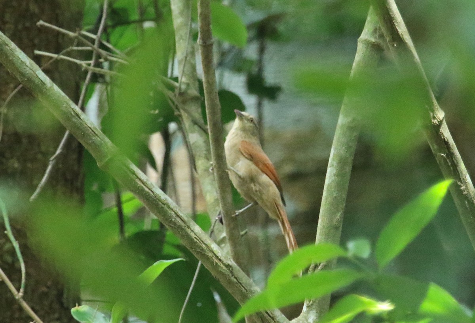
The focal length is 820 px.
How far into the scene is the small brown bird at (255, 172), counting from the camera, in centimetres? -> ~74.5 cm.
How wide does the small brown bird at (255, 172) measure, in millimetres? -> ~40 mm.
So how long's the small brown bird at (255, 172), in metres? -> ~0.140 m.
